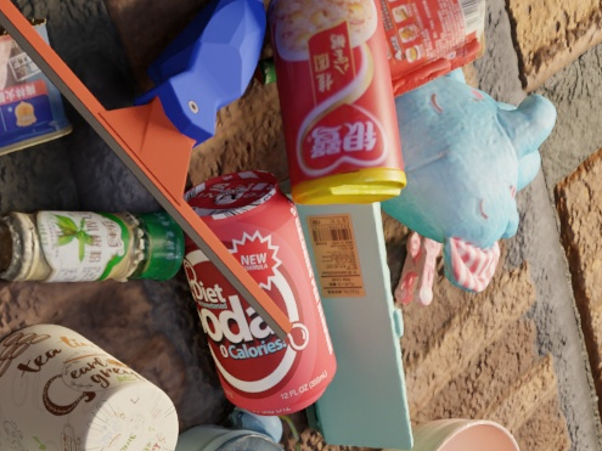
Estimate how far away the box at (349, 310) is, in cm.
74.2
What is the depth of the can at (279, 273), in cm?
68.8
